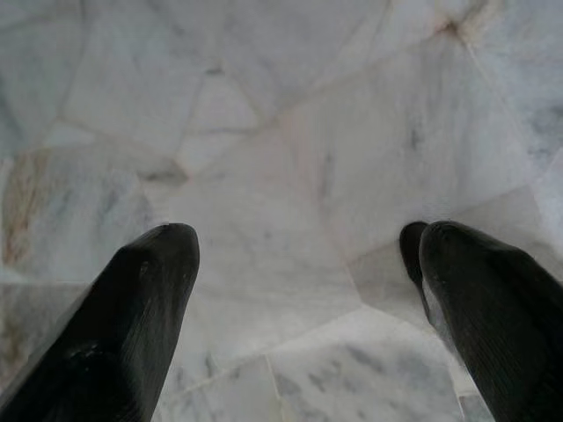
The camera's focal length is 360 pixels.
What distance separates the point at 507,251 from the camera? 7.3 cm
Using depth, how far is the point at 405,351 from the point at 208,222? 45.1 cm
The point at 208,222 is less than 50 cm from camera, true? no
